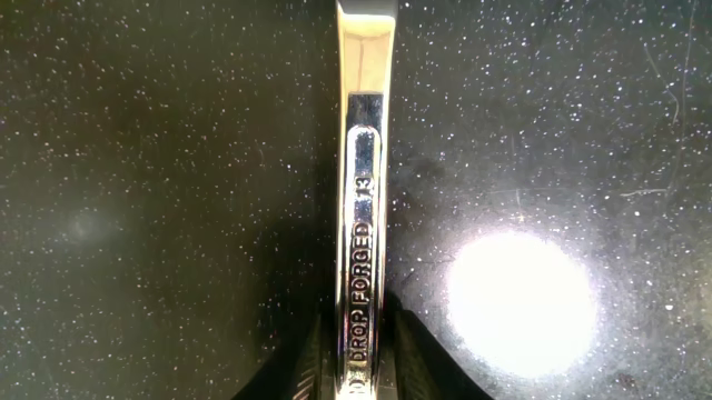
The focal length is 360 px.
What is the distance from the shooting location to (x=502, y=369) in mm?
100

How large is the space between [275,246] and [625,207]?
96 mm

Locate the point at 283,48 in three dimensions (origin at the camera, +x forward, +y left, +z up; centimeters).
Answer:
(9.8, 1.8, 4.2)

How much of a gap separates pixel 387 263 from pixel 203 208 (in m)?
0.05

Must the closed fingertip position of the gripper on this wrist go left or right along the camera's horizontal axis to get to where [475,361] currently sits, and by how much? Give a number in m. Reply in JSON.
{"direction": "right", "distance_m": 0.035}

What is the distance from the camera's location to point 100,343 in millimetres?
100

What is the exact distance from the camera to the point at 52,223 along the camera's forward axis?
0.324ft

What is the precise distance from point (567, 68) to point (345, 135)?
0.208 feet

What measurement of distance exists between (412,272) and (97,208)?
89mm

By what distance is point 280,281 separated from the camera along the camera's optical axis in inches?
3.92

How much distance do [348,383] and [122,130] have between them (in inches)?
3.56

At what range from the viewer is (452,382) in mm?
64

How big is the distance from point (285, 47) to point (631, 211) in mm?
105

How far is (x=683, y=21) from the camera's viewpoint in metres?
0.10

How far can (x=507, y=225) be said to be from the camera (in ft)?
0.32

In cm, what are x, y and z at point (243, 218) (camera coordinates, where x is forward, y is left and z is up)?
(9.9, 2.9, -0.5)

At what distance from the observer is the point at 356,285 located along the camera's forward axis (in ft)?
0.29

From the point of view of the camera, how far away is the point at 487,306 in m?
0.10

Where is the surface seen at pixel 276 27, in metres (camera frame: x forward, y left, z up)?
(0.098, 0.020, 0.047)

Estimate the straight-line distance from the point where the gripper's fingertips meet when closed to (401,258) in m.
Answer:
0.03

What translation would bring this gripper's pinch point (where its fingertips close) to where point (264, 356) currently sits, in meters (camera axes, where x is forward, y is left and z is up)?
(0.004, 0.024, -0.008)
